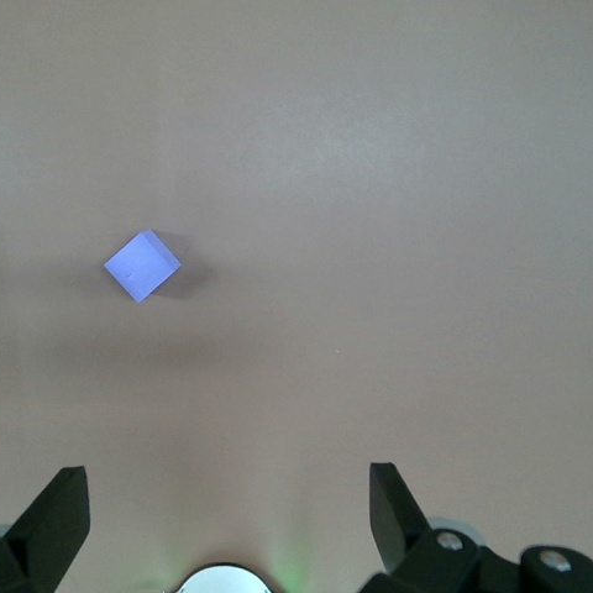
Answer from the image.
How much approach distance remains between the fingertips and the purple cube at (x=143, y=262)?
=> roughly 40.5 cm
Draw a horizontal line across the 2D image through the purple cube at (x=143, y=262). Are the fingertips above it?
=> no
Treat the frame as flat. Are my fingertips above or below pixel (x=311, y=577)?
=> above
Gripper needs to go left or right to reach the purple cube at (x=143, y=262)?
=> left
